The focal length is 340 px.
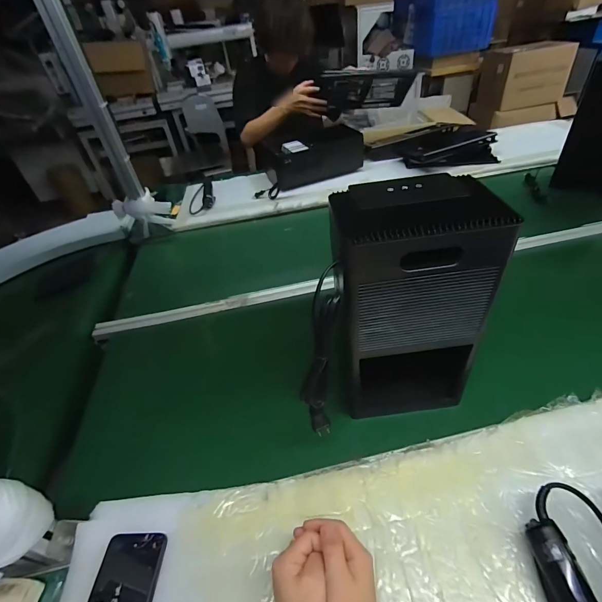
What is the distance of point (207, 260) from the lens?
1.035 meters

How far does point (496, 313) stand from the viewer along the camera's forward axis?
98.1 centimetres

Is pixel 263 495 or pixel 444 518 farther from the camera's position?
pixel 263 495

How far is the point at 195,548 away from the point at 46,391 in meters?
0.458

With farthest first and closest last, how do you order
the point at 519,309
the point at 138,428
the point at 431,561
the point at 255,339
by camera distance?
the point at 519,309, the point at 255,339, the point at 138,428, the point at 431,561

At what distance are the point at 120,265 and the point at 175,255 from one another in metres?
0.159

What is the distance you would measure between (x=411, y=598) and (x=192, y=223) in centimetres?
107.8

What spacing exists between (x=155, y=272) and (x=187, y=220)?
0.238 meters

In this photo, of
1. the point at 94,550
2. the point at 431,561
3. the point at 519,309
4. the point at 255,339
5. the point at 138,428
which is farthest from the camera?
the point at 519,309

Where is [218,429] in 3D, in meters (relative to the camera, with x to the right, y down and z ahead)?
(-0.181, 0.282, 0.749)

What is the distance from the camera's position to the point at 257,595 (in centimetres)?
40.6

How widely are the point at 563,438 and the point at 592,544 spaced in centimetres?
13.4

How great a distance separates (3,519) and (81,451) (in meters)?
0.263

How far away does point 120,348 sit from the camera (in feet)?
2.367

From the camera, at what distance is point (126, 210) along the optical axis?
106.5 centimetres

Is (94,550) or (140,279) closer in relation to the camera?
(94,550)

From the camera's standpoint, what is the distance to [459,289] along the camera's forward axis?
1.323 feet

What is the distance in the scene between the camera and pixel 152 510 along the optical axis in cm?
47.9

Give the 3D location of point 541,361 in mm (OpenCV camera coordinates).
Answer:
(630, 157, 862)

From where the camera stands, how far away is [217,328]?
776 mm

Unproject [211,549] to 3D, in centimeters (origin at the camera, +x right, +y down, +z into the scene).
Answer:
(-11.6, 32.0, 44.2)

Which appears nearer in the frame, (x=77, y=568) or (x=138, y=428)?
(x=77, y=568)

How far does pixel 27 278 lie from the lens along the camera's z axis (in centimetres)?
102.2
